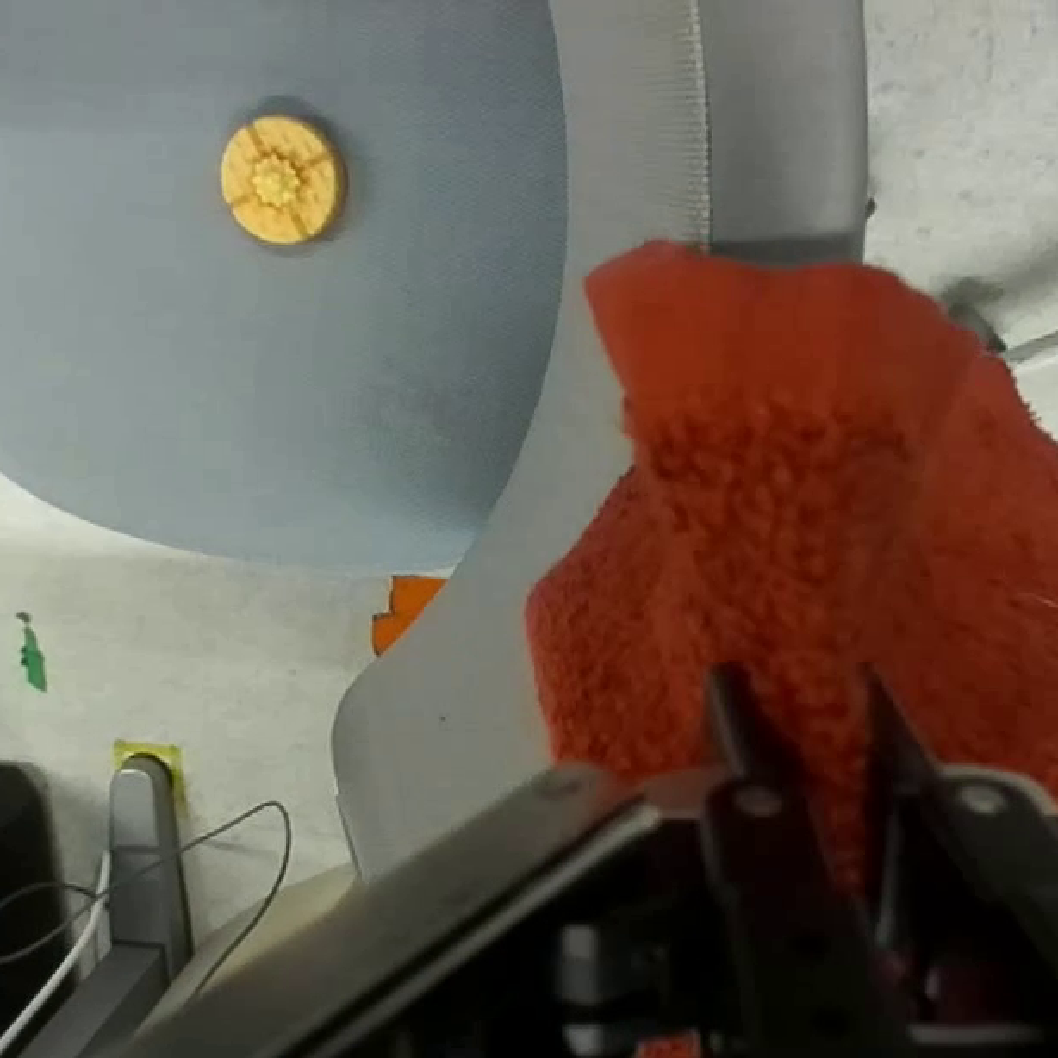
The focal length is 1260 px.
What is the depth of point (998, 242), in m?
1.110
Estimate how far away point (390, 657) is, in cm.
62.2
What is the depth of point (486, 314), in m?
0.776
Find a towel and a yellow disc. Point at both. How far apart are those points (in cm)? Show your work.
Towel: pixel (838, 531), depth ≈ 16.3 cm
Yellow disc: pixel (280, 157), depth ≈ 73.4 cm
Difference across the image ≈ 33.2 cm
Depth difference = 73.4 − 16.3 = 57.1 cm
Straight-line distance = √(difference across the image² + depth difference²) = √(33.2² + 57.1²) = 66.1 cm
